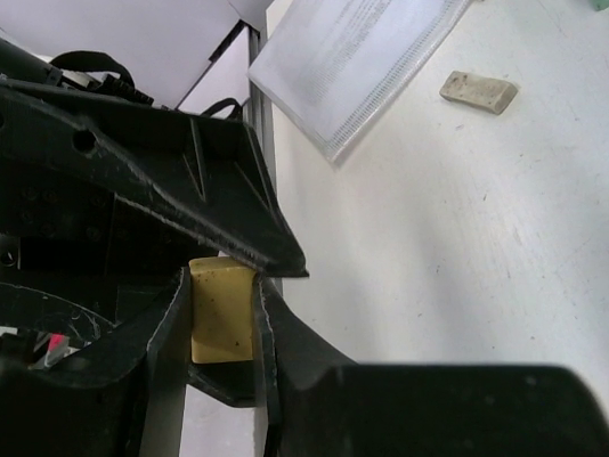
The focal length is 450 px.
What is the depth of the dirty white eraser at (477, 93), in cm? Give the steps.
Actual size ≈ 2.3 cm
Opposite edges: (474, 106), (483, 77)
Apparent size = √((483 − 474)² + (106 − 77)²) = 30 px
Depth = focal length × actual size ÷ apparent size = 450 × 2.3 ÷ 30 = 34.5 cm
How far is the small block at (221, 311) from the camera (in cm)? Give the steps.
Actual size ≈ 3.4 cm
Opposite edges: (221, 258), (221, 361)
Apparent size = 361 − 258 = 103 px
Depth = focal length × actual size ÷ apparent size = 450 × 3.4 ÷ 103 = 14.9 cm
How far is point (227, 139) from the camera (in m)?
0.18
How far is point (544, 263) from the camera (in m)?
0.25
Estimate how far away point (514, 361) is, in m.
0.25
